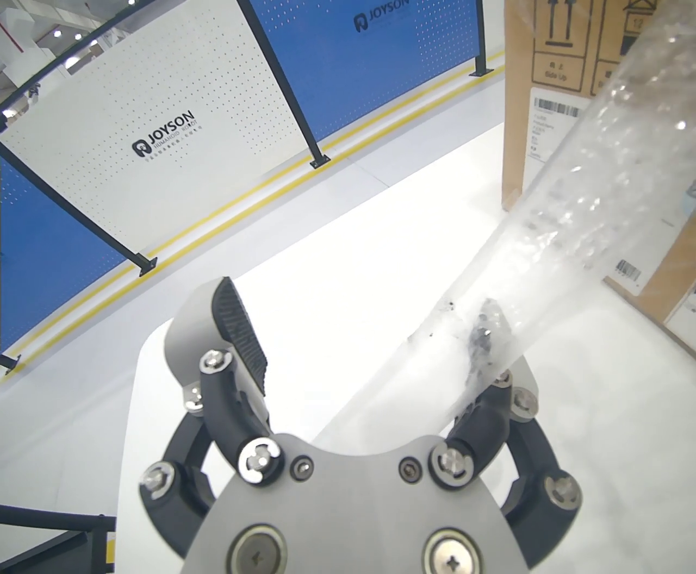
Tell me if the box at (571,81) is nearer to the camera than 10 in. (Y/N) Y.
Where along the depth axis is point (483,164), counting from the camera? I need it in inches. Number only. 10.9
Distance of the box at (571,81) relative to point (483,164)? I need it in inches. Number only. 6.5
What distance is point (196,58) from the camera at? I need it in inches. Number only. 51.2
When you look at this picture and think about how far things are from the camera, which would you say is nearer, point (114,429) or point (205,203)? point (114,429)
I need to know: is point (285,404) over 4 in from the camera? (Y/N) Y.
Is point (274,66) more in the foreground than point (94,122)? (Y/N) N.
